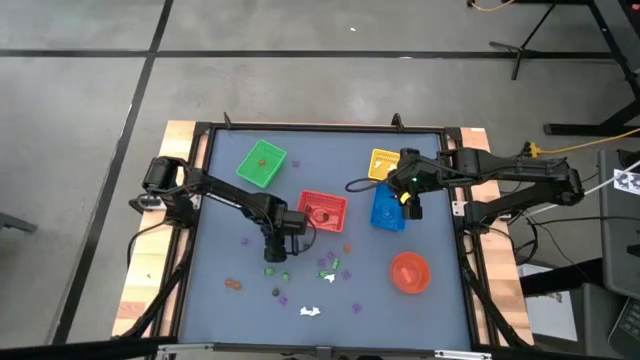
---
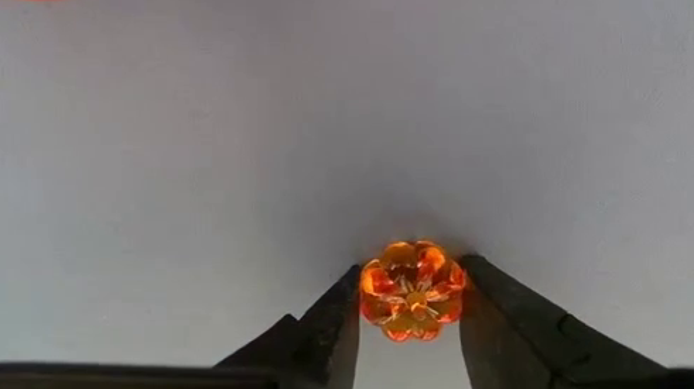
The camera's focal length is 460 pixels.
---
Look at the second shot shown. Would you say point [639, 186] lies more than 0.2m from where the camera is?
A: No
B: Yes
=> A
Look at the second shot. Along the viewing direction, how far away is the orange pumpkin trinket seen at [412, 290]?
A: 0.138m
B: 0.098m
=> B
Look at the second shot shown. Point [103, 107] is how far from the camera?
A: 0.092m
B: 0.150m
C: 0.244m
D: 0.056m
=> A
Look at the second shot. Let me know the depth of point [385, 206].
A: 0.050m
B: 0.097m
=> B
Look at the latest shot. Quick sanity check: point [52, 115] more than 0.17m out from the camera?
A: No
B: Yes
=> A
